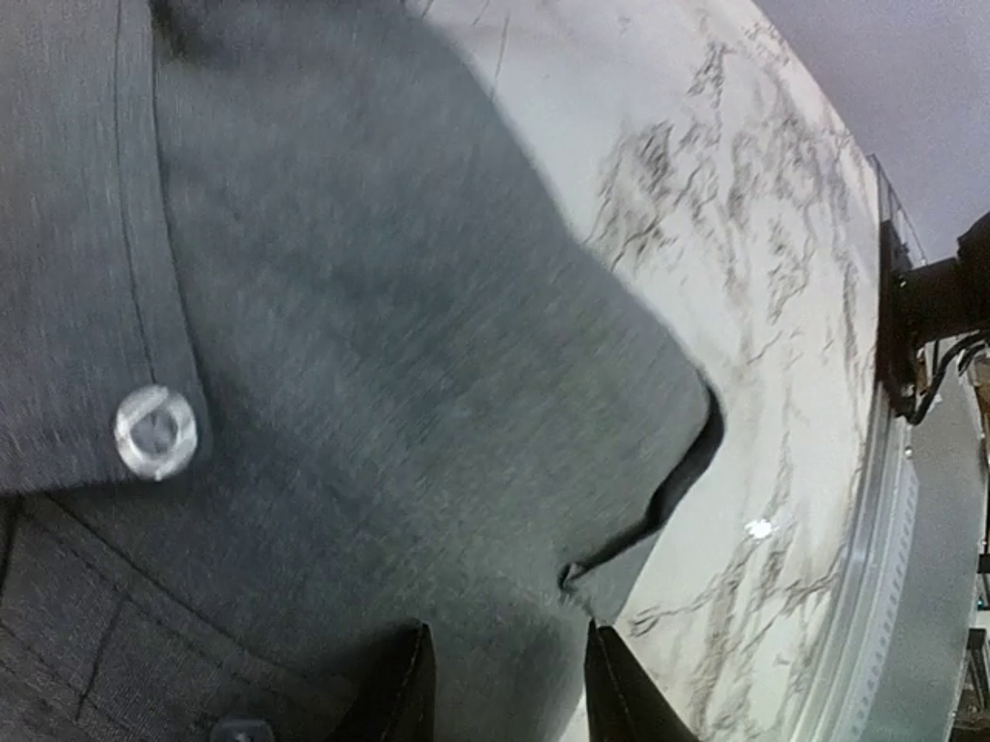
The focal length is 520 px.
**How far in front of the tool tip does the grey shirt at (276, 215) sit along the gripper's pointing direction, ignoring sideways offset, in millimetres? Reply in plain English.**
Moving straight along its axis, the tool tip reaches the level of the grey shirt at (276, 215) after 44 millimetres.

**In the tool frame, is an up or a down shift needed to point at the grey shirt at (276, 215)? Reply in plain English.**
For pointing at the grey shirt at (276, 215), the required vertical shift in the end effector's frame is up.

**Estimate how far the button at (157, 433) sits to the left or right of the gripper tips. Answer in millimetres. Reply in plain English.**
The TCP must translate sideways to align with the button at (157, 433), by 63 millimetres left.

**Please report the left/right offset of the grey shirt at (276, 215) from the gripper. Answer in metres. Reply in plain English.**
With respect to the gripper tips, the lateral displacement of the grey shirt at (276, 215) is 0.050 metres left.

